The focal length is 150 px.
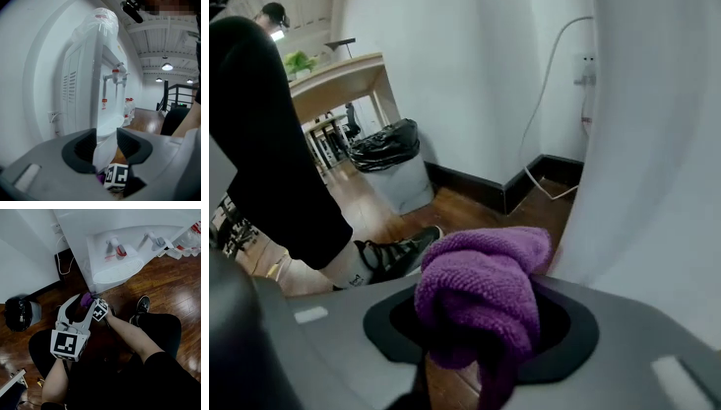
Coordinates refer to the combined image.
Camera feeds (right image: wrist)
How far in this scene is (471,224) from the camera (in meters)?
0.475

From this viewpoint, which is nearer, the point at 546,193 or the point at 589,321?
the point at 589,321

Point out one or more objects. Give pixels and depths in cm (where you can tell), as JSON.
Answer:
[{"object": "purple terry cloth", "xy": [480, 292], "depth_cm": 5.4}, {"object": "tall white plastic water dispenser", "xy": [682, 199]}]

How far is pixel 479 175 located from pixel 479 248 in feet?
1.353

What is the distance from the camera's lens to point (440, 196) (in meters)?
0.621

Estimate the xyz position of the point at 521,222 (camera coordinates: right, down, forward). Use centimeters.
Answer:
(17.1, 5.3, 42.7)

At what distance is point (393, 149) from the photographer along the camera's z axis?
0.432 meters

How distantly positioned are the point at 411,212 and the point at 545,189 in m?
0.535

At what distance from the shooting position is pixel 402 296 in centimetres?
6.6

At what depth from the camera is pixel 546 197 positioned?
468 mm

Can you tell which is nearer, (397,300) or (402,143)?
(397,300)

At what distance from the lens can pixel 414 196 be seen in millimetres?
569

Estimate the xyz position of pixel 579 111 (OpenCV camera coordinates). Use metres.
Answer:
(0.333, -0.281, 0.317)

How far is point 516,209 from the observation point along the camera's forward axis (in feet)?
1.536

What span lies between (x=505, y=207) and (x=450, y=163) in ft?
0.867

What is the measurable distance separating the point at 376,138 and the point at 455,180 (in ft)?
0.997

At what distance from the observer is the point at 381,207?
0.707 meters

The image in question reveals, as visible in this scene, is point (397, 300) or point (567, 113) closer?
point (397, 300)
